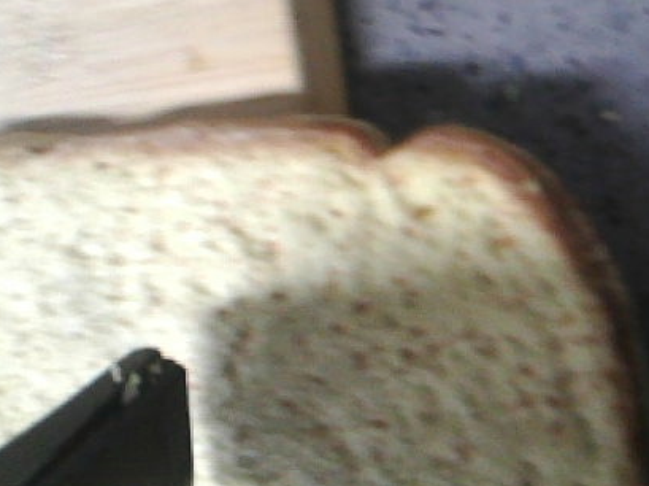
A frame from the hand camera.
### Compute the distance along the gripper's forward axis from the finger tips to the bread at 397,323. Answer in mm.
7 millimeters

